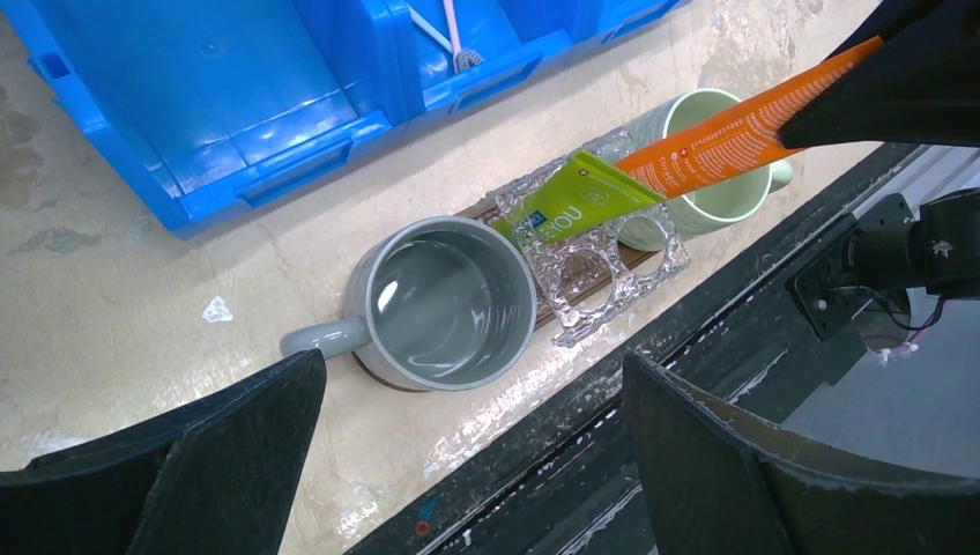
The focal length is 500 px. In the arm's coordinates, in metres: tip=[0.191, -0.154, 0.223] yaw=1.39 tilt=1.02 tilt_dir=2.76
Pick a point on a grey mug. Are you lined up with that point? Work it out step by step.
Grey mug: pixel (440, 300)
Spot straight below the gripper: (395, 357)
Offset right in the picture: about 0.030 m
Offset up in the picture: about 0.038 m
Picture right, in the arm's axes = (cos(yaw), sin(yaw)) = (cos(1.39), sin(1.39)) = (0.180, 0.984)
Picture up, in the arm's axes = (-sin(yaw), cos(yaw)) = (-0.984, 0.180)
Move = offset right * picture right + offset up * picture up = 0.030 * (0.180, 0.984) + 0.038 * (-0.984, 0.180) = (-0.032, 0.036) m
Target = tip + move = (0.191, -0.154) + (-0.032, 0.036) = (0.159, -0.118) m
Distance to move = sqrt((-0.032)^2 + 0.036^2) = 0.048 m
Lined up (within 0.02 m)? 0.048 >= 0.02, so no
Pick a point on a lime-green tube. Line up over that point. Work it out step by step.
Lime-green tube: pixel (589, 193)
Spot straight below the gripper: (395, 357)
Offset right in the picture: about 0.073 m
Offset up in the picture: about 0.077 m
Picture right, in the arm's axes = (cos(yaw), sin(yaw)) = (cos(1.39), sin(1.39)) = (0.180, 0.984)
Picture up, in the arm's axes = (-sin(yaw), cos(yaw)) = (-0.984, 0.180)
Move = offset right * picture right + offset up * picture up = 0.073 * (0.180, 0.984) + 0.077 * (-0.984, 0.180) = (-0.063, 0.086) m
Target = tip + move = (0.191, -0.154) + (-0.063, 0.086) = (0.128, -0.068) m
Distance to move = sqrt((-0.063)^2 + 0.086^2) = 0.107 m
Lined up already (within 0.02 m)? 0.107 >= 0.02, so no
